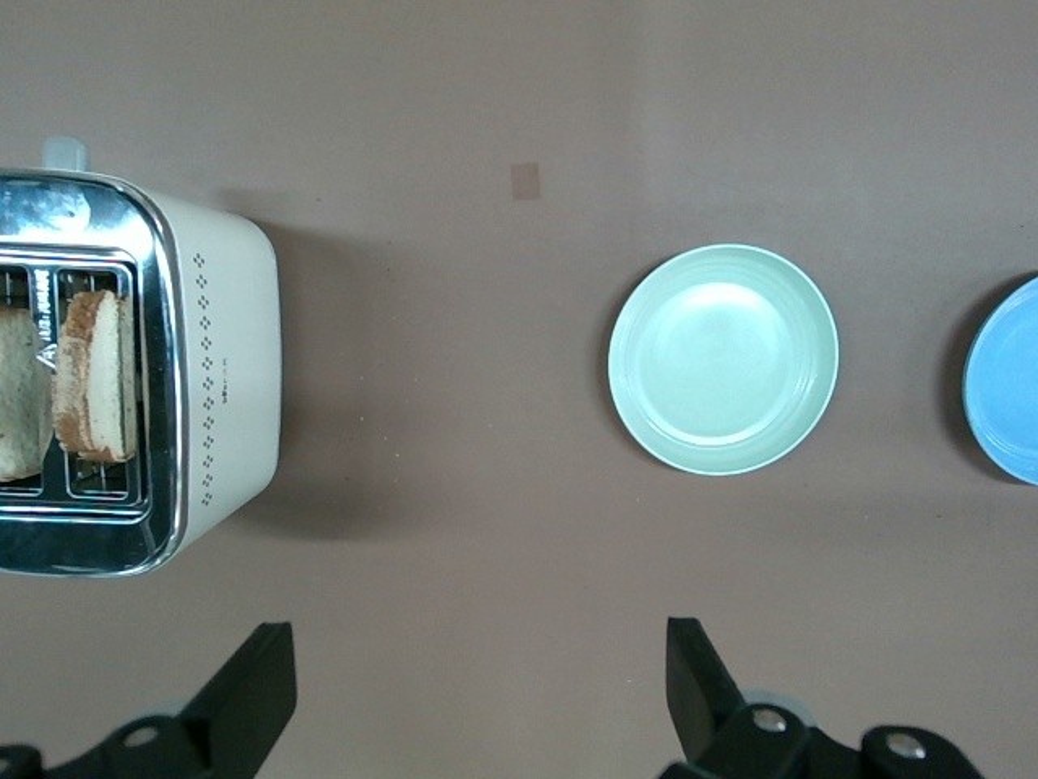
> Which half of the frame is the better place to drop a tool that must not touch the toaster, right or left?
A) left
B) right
B)
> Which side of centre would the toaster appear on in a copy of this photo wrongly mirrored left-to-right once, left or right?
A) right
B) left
A)
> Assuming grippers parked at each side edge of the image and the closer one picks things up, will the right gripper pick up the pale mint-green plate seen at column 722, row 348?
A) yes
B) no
A)
